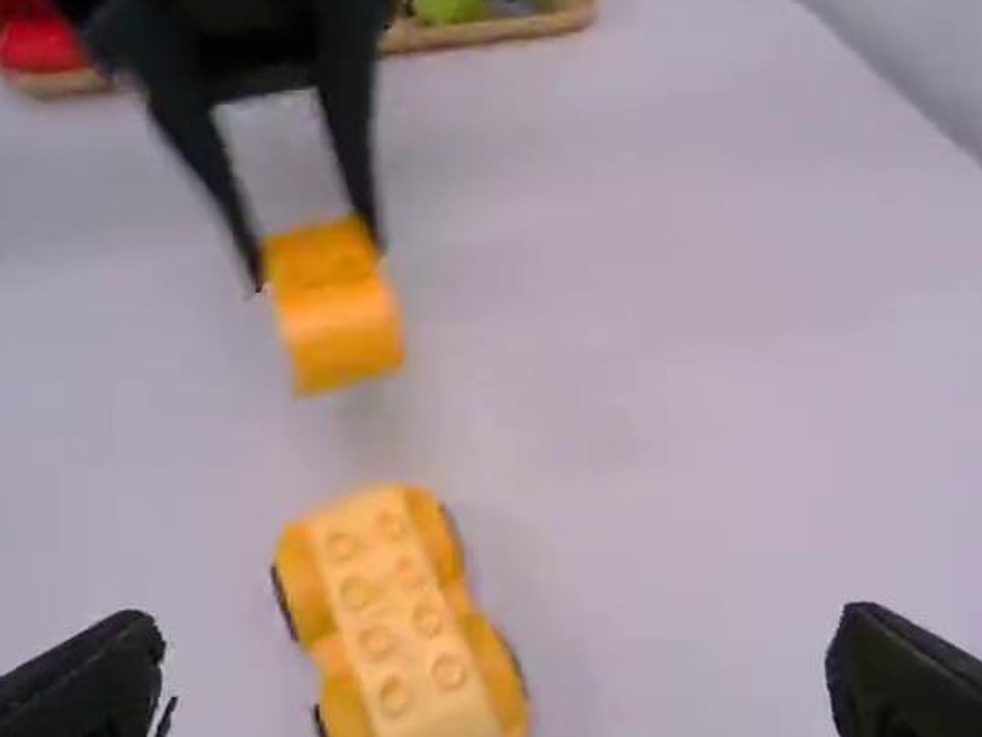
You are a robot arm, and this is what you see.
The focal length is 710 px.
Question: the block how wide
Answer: The block: about 3.2 centimetres.

